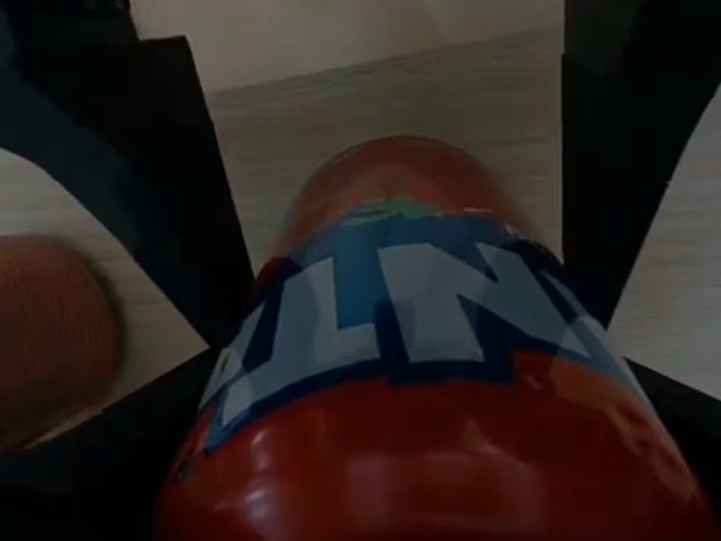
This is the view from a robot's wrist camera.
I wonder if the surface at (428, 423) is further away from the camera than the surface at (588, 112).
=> no
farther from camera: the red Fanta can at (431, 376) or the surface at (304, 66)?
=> surface at (304, 66)
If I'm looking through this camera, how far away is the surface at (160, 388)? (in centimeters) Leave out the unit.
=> 8.3
